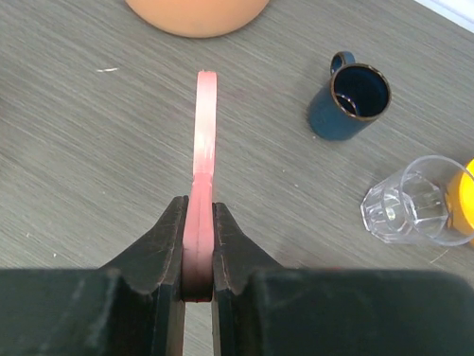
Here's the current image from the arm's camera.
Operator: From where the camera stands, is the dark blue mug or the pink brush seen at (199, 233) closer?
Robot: the pink brush
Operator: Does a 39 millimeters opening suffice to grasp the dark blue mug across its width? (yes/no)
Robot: no
